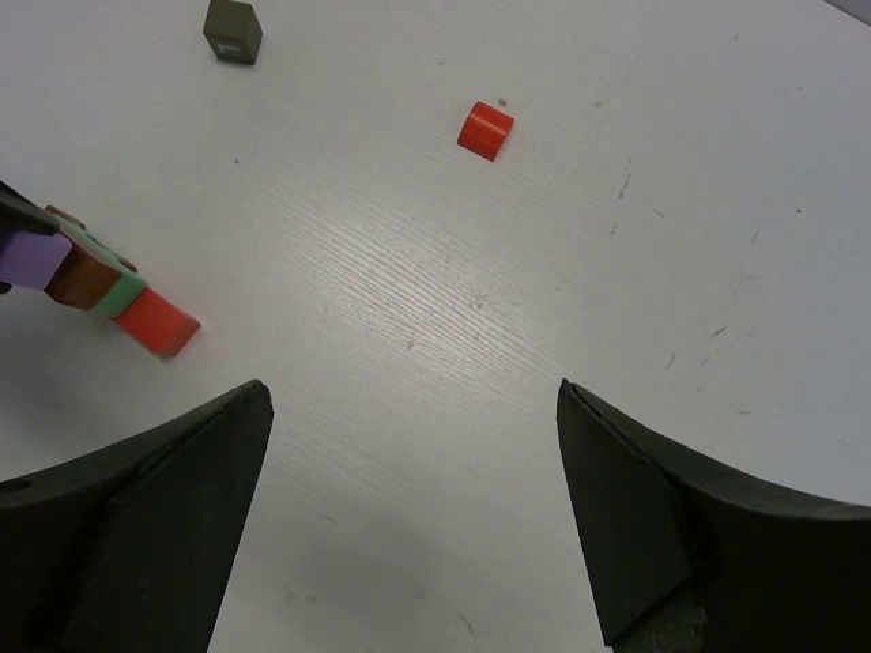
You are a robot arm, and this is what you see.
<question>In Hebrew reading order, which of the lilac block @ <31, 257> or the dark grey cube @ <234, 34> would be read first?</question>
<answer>the dark grey cube</answer>
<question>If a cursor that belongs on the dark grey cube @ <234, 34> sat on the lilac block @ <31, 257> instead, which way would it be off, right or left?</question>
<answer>left</answer>
